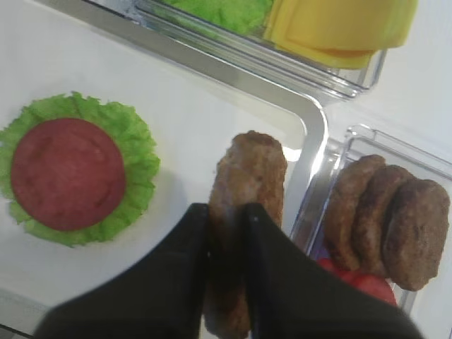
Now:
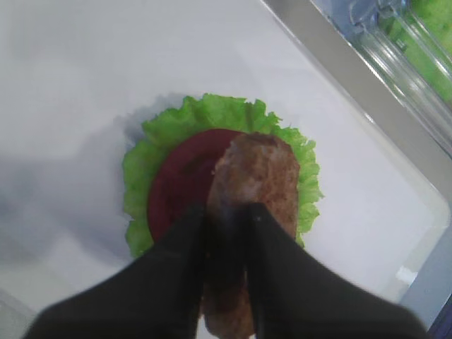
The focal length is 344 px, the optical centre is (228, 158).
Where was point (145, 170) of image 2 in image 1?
[6, 166]
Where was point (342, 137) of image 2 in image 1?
[178, 95]
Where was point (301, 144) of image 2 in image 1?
[126, 112]
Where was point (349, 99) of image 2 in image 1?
[174, 65]
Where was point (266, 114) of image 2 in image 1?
[85, 99]
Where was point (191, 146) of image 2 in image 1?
[30, 139]
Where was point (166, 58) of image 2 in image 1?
[16, 86]
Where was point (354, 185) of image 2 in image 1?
[200, 129]
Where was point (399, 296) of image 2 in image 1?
hidden
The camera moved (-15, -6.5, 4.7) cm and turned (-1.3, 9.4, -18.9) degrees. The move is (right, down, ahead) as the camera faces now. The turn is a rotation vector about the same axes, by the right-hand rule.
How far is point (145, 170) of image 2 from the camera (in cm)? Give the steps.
Same point in image 1: (6, 166)
Lens distortion: small
Without the rotation = (6, 166) rotated by (1.3, -9.4, 18.9) degrees = (-71, 67)
Shift in x = -71 − 145 = -216 px
Pixels from centre = -71 − 228 = -299 px
Depth = (focal length × move right − pixels from centre × move ahead) ÷ shift = (344 × (-15) − (-299) × 4.7) ÷ (-216) = (-5160 − (-1405.3)) ÷ (-216) = -3754.7 ÷ (-216) = 17.4 cm
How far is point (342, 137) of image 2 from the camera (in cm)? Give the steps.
Same point in image 1: (178, 95)
Lens distortion: small
Without the rotation = (178, 95) rotated by (1.3, -9.4, 18.9) degrees = (145, 62)
Shift in x = 145 − 342 = -197 px
Pixels from centre = 145 − 228 = -83 px
Depth = (focal length × move right − pixels from centre × move ahead) ÷ shift = (344 × (-15) − (-83) × 4.7) ÷ (-197) = (-5160 − (-390.1)) ÷ (-197) = -4769.9 ÷ (-197) = 24.2 cm
